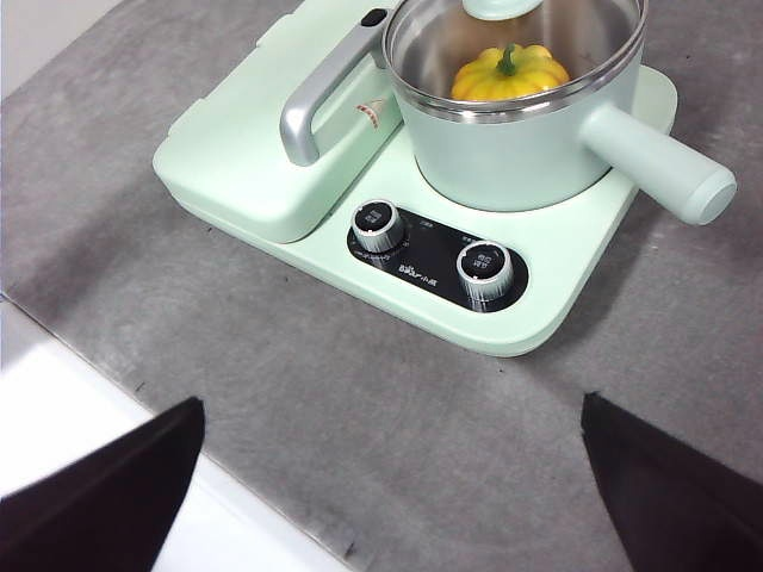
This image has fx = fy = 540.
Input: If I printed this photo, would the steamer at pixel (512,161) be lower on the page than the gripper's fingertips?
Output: No
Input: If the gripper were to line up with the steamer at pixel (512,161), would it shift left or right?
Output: Right
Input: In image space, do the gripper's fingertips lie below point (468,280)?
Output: Yes
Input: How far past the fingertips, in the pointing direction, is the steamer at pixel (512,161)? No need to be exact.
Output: 9 inches
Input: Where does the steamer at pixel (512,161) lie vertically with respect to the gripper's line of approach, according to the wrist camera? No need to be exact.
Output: Up by 1 inch
